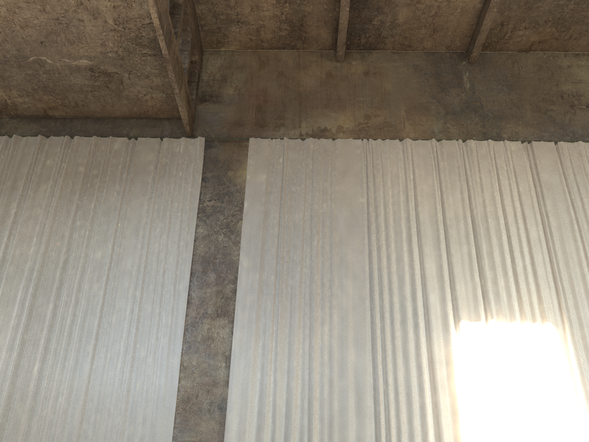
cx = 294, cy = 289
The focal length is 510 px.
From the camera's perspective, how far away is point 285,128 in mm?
11450

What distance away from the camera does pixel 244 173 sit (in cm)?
1095

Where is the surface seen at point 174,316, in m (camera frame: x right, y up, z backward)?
(-2.24, -0.50, -9.46)

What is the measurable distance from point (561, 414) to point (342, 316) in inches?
161

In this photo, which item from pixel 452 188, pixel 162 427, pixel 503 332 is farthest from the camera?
pixel 452 188

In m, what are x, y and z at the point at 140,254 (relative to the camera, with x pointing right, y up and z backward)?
(-3.03, 0.68, -9.95)

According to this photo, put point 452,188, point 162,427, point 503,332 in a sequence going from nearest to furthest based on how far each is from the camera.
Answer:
point 162,427
point 503,332
point 452,188

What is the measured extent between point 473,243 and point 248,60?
22.9 feet

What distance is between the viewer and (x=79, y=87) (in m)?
10.8

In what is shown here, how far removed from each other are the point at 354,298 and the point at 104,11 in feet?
22.8

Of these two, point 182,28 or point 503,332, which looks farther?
point 182,28

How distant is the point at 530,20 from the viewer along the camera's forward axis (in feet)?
38.0

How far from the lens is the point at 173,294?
9613mm

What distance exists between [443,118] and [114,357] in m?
8.74

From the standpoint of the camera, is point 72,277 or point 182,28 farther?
point 182,28

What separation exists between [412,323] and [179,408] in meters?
4.47

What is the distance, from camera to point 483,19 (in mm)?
11224

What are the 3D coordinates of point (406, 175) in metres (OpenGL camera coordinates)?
(2.36, 2.40, -10.67)

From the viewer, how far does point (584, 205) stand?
10.3 meters

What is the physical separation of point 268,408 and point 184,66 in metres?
7.39

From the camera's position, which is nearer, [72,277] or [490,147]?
[72,277]

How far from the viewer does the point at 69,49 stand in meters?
9.90

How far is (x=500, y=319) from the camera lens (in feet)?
30.8
